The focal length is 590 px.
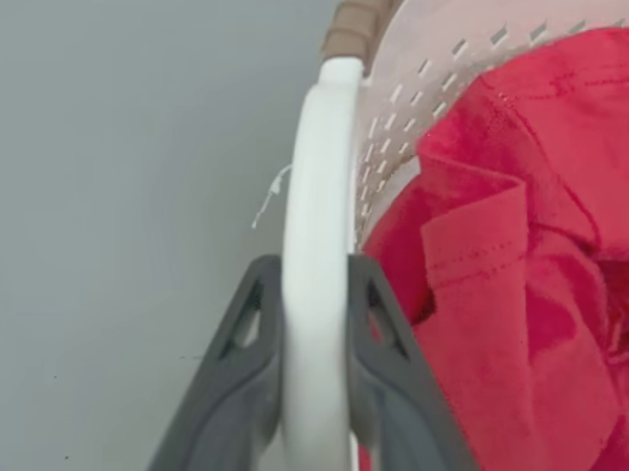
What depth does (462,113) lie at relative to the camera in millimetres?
169

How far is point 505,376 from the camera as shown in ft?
0.477

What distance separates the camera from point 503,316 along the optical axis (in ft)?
0.481

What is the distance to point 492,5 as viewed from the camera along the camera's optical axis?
16.0 centimetres

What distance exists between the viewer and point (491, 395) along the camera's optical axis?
14.6 centimetres

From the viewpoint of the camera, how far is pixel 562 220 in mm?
159

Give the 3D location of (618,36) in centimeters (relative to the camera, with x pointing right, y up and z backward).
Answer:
(8.8, 5.8, -17.2)

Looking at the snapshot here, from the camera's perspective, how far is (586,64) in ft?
0.560

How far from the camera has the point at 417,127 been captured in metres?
0.178

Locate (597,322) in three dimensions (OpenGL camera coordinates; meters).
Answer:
(0.080, -0.025, -0.168)

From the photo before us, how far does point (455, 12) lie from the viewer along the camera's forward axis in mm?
155
